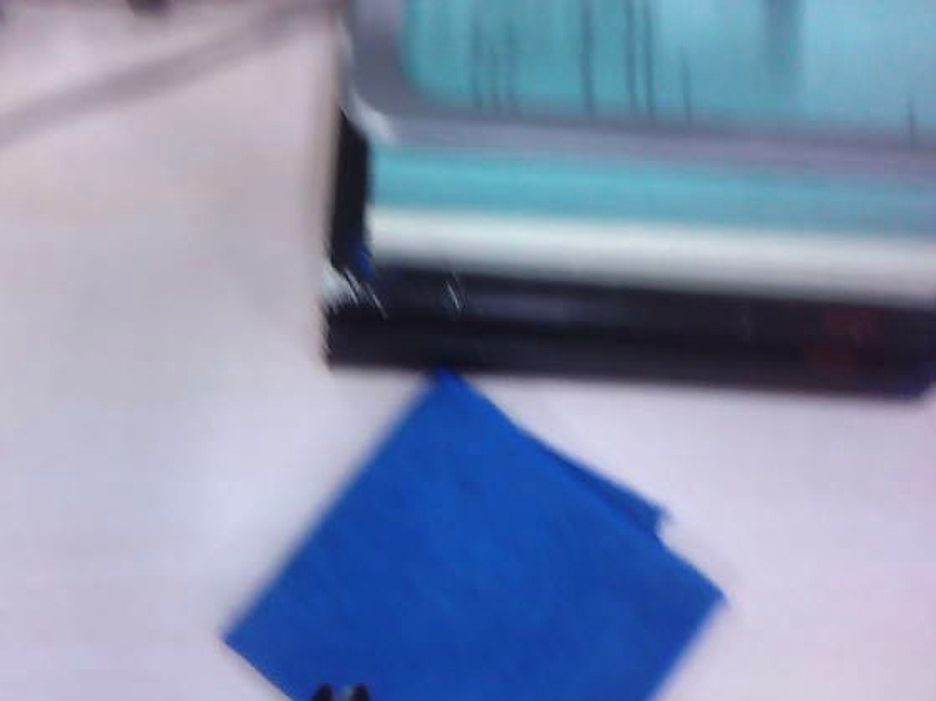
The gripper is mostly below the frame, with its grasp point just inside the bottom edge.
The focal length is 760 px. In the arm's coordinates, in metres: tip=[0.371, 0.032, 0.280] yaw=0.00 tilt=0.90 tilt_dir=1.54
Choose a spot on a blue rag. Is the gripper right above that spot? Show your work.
Blue rag: pixel (508, 603)
Going straight down, the gripper lands at: (375, 683)
Offset right in the image ≈ 0.057 m
Offset up in the image ≈ 0.034 m
Image right, in the arm's axes = (cos(yaw), sin(yaw)) = (cos(0.00), sin(0.00)) = (1.000, 0.000)
Image up, in the arm's axes = (-sin(yaw), cos(yaw)) = (0.000, 1.000)
Move = offset right * image right + offset up * image up = 0.057 * (1.000, 0.000) + 0.034 * (0.000, 1.000) = (0.057, 0.034) m
Goal = tip + move = (0.371, 0.032) + (0.057, 0.034) = (0.428, 0.066) m
Distance to move = sqrt(0.057^2 + 0.034^2) = 0.066 m
Lined up (within 0.02 m)? 0.066 >= 0.02, so no
